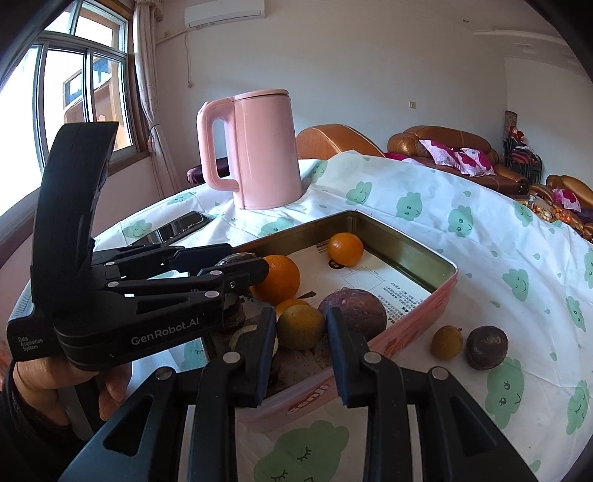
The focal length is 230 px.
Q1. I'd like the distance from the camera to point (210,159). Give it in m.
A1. 0.33 m

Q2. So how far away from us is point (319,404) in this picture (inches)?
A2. 5 in

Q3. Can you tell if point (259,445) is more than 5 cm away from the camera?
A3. yes

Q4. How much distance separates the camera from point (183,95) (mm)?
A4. 1647 mm

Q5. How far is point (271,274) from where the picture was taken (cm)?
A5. 19 cm

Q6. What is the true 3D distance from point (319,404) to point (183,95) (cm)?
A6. 257 cm

